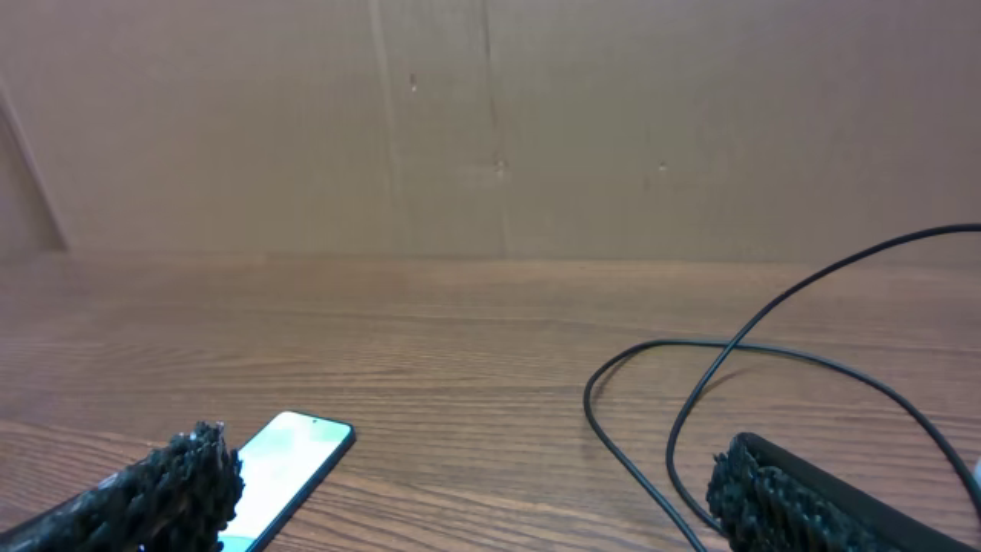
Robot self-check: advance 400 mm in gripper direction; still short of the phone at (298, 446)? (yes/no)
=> no
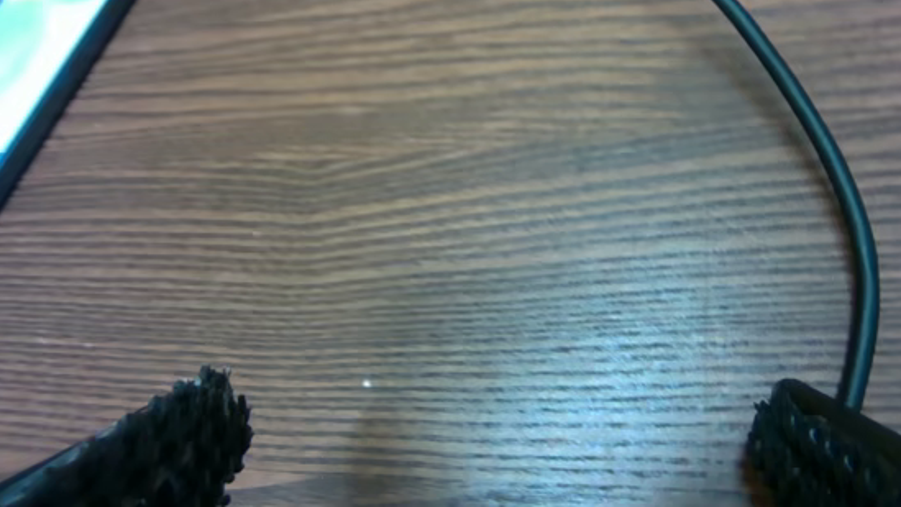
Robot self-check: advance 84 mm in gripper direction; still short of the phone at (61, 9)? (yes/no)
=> yes
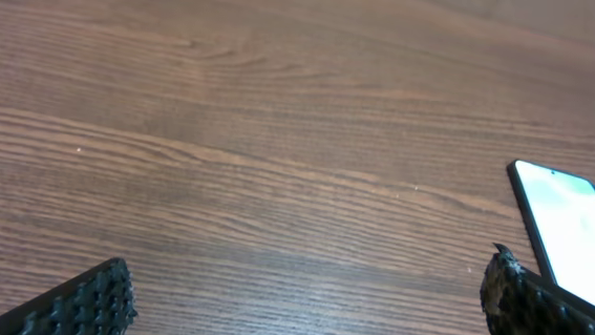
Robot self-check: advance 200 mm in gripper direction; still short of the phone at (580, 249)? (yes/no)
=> no
